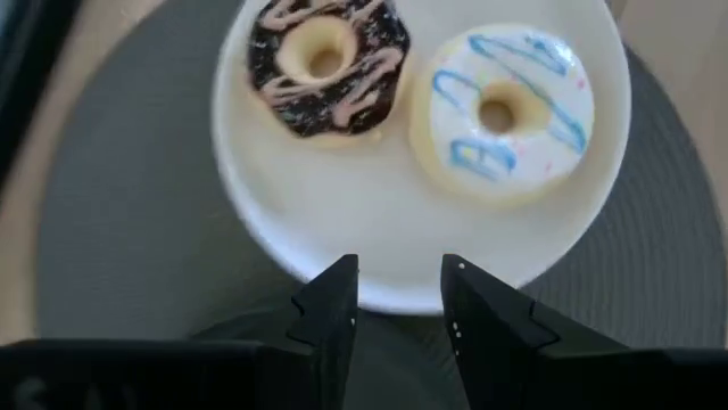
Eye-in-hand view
Not the pixel distance, the real one: how far is the spot at column 113, row 138 from the spot at column 312, row 35? Answer in a sentence. -> That's roughly 5in.
Distance of the spot at column 341, row 68 from the lens? Tell me briefly. -> Estimated at 7in.
Can you tell how far the spot at column 522, row 91 is from the camera? Tell me briefly. -> Approximately 6in.
dist the spot at column 341, row 68 to the spot at column 97, row 88? Answer in a sentence. -> I'd say 6in.
Which object has the greater depth, the spot at column 113, row 138 or the spot at column 312, row 35? Answer in a sentence. -> That's the spot at column 113, row 138.
